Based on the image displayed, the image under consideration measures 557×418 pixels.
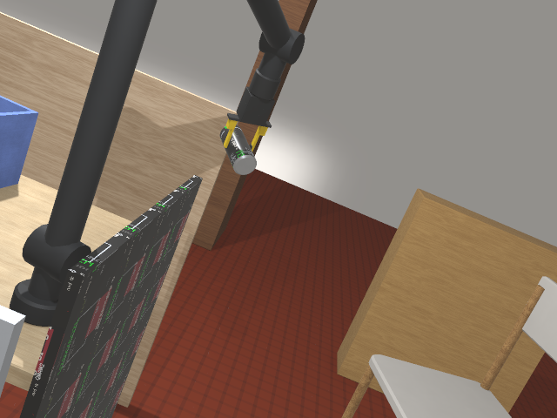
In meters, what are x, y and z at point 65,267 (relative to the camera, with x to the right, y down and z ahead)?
(-0.301, 0.083, 0.813)

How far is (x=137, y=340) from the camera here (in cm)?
135.3

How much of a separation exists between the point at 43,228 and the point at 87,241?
1.066 feet

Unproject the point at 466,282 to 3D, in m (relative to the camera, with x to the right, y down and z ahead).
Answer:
(0.752, 0.295, 2.302)

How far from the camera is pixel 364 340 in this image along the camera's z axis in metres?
2.402

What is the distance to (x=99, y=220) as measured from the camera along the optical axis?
127.3 cm

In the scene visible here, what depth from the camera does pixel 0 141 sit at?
45.38 inches

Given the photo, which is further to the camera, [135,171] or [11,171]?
[135,171]

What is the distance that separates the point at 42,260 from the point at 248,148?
56.1cm

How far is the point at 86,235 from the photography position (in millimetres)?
1177

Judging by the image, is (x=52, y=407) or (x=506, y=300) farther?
(x=506, y=300)

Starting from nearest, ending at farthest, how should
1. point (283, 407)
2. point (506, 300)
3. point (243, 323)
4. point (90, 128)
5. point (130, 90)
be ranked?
point (90, 128) → point (130, 90) → point (283, 407) → point (506, 300) → point (243, 323)

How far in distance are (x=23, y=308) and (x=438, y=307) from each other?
6.044ft

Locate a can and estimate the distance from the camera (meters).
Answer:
[239, 151], 1.243 meters

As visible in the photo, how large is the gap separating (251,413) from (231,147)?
1.089 meters

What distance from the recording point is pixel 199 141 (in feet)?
5.035

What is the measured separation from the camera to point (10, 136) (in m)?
1.177

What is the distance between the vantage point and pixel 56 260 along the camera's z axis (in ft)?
2.649
